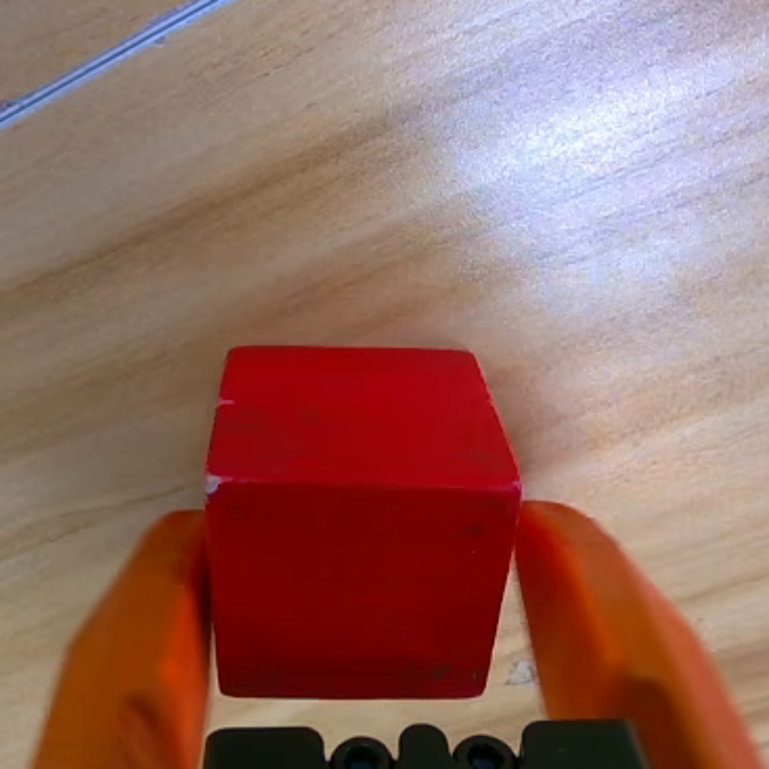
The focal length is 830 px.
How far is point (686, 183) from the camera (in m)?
0.120
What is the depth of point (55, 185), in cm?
12.0
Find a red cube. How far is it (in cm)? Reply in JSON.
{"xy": [363, 472], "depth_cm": 10.2}
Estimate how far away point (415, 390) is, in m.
0.120
